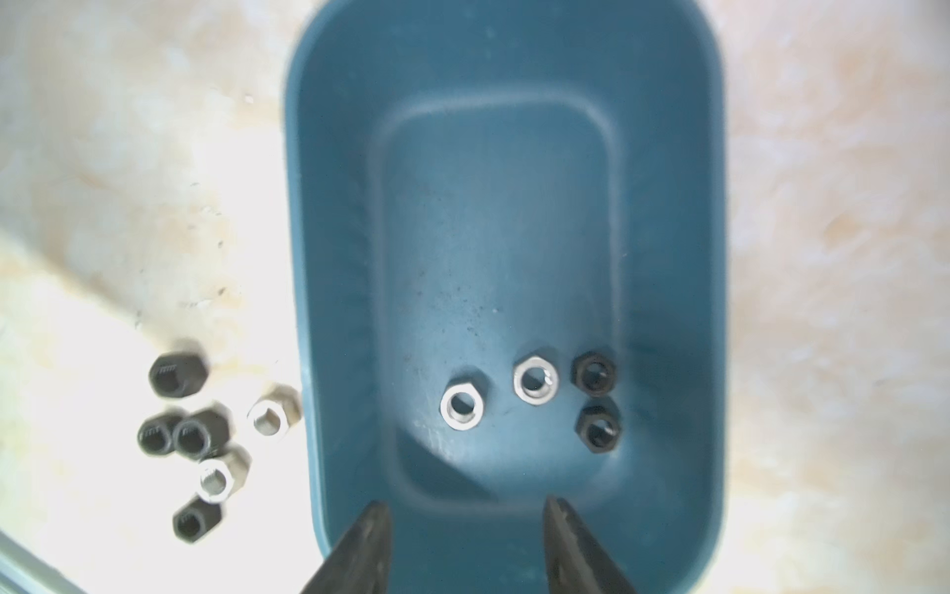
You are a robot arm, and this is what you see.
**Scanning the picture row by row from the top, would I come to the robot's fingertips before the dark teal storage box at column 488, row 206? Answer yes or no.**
no

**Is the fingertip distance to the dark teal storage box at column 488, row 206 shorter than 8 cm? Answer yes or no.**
no

